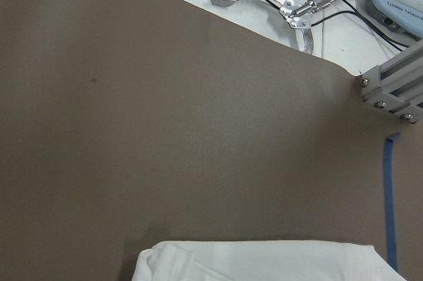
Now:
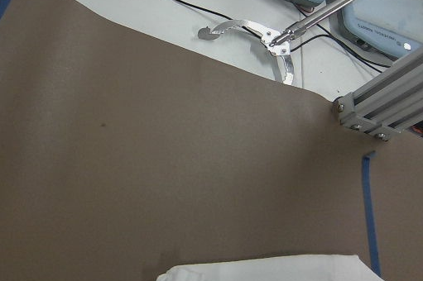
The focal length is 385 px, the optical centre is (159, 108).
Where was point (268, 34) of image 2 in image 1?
[288, 4]
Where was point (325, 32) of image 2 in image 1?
[350, 8]
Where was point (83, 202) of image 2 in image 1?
[62, 162]
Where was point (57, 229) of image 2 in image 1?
[30, 189]
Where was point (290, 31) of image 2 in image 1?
[312, 3]
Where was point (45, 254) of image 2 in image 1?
[14, 217]
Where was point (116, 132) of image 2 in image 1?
[107, 89]
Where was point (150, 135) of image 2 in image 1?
[146, 95]
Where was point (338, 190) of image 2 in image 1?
[355, 173]
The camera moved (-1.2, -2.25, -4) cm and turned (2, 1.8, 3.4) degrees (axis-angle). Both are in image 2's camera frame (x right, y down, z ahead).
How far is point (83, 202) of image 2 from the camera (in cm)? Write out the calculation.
Match in image 1: (62, 162)
Lens distortion: small
Corrected for the turn = (62, 162) rotated by (-2, -1.8, -3.4) degrees = (52, 182)
Shift in x = 52 - 83 = -31 px
Pixels from centre = 52 - 159 = -107 px
Depth = (focal length × move right - pixels from centre × move ahead) / shift = (385 × (-1.2) - (-107) × (-4)) / (-31) = (-462 - 428) / (-31) = -890 / (-31) = 28.7 cm
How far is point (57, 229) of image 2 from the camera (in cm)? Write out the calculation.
Match in image 1: (30, 189)
Lens distortion: small
Corrected for the turn = (30, 189) rotated by (-2, -1.8, -3.4) degrees = (21, 212)
Shift in x = 21 - 57 = -36 px
Pixels from centre = 21 - 159 = -138 px
Depth = (focal length × move right - pixels from centre × move ahead) / shift = (385 × (-1.2) - (-138) × (-4)) / (-36) = (-462 - 552) / (-36) = -1014 / (-36) = 28.2 cm
